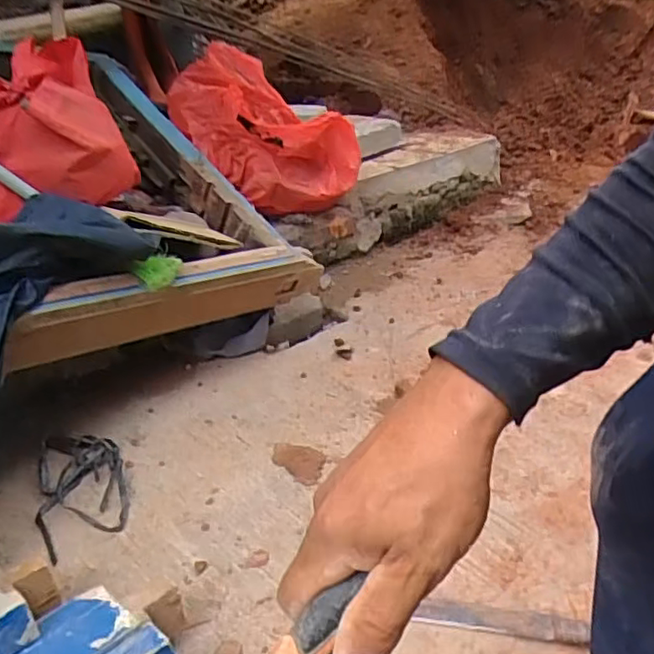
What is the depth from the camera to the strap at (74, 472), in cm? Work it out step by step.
Edges: (54, 437), (54, 565)
Actual span parallel to the image plane ≈ 18.2 cm
Span in the image = 565 - 437 = 128 px
Focal length ≈ 620 px
Depth = focal length * actual span / span in the image = 620 * 18.2 / 128 = 88.2 cm
